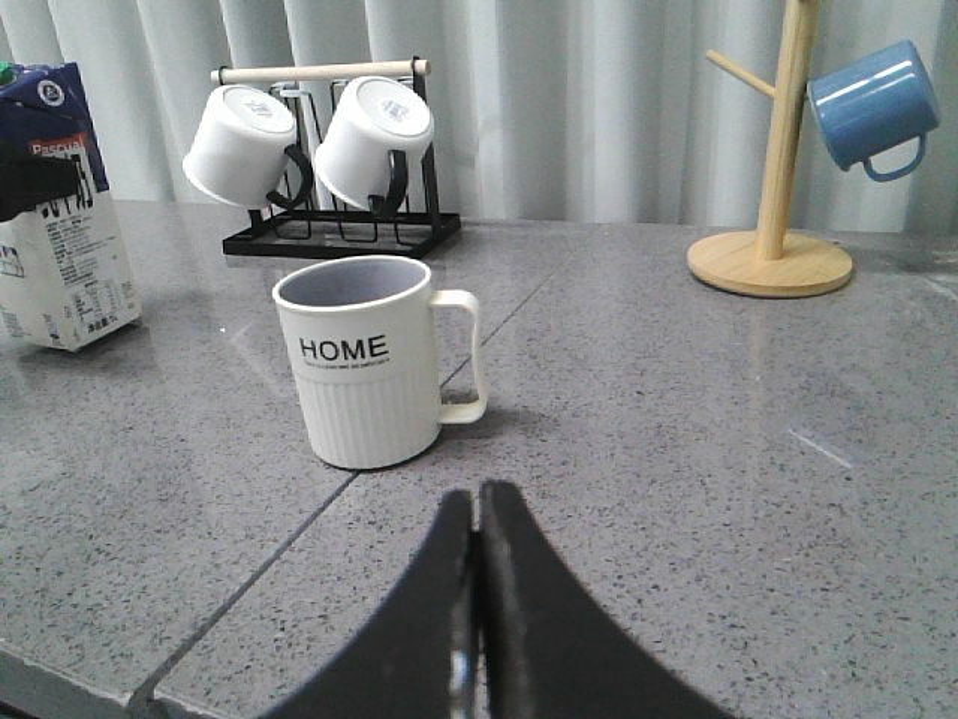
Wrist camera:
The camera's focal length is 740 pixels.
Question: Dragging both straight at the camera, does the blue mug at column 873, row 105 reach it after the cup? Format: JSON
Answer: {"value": "yes"}

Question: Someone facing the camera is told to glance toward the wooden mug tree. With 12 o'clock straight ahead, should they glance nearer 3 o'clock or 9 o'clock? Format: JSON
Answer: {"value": "9 o'clock"}

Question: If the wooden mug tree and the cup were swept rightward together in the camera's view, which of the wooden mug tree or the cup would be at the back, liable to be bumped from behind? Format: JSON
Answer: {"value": "the cup"}

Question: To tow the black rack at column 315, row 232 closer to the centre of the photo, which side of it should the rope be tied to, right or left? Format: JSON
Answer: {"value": "right"}

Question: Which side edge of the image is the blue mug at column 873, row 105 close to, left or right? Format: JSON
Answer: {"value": "right"}

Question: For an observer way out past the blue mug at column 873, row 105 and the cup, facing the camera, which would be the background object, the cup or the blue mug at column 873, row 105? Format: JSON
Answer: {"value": "the cup"}

